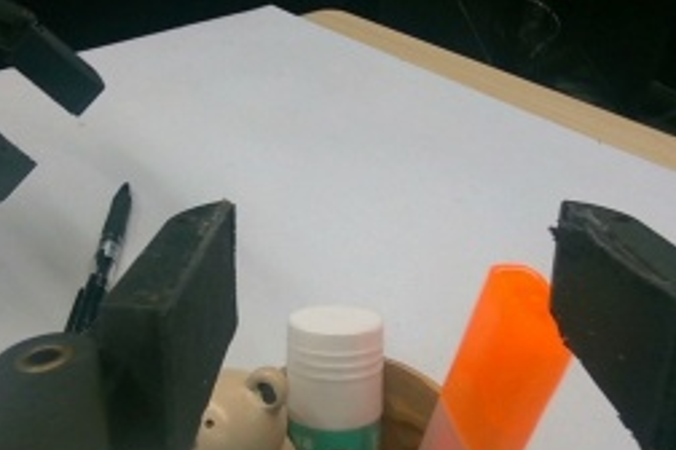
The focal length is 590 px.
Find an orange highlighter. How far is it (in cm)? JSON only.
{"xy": [489, 389], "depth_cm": 12.4}
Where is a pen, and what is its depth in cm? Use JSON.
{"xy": [103, 258], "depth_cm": 30.0}
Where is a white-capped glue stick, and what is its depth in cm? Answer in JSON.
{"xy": [336, 411], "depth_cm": 14.5}
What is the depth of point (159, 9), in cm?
130.0
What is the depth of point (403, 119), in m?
0.45
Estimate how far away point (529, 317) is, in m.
0.12
